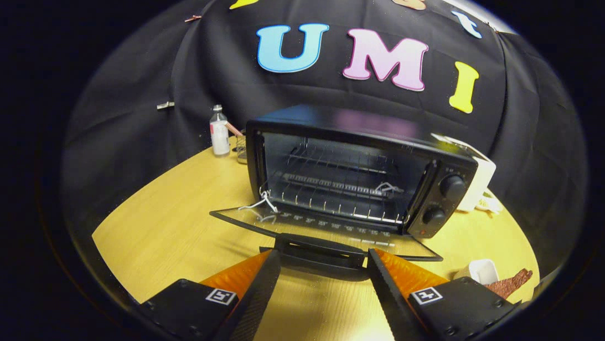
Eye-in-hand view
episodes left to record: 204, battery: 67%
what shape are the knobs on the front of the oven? round
How much distance separates the camera from the small bottle at [219, 132]? ~0.501 metres
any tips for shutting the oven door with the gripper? lift it gently by the handle
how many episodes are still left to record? there are 204 episodes left to record.
Please give distance of the door handle at [320, 253] from the point at [477, 208]. ~0.481 metres
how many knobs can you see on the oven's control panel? there are two knobs on it.
